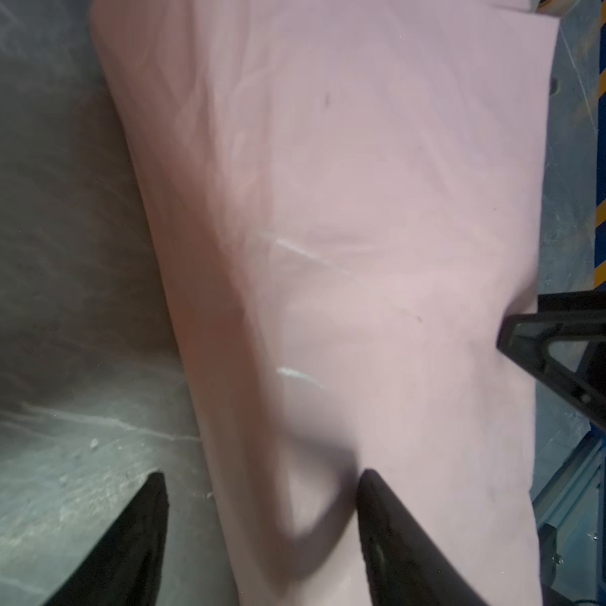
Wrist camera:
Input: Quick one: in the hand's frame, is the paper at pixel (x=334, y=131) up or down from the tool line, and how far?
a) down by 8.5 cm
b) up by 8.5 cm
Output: b) up by 8.5 cm
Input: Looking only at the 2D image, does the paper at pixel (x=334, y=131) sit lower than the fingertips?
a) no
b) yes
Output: a) no
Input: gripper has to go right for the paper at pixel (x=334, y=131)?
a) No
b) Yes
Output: b) Yes
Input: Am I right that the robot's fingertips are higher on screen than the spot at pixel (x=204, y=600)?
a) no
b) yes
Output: b) yes
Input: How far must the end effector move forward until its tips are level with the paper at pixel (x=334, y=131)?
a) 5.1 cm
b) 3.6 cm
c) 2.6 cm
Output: c) 2.6 cm
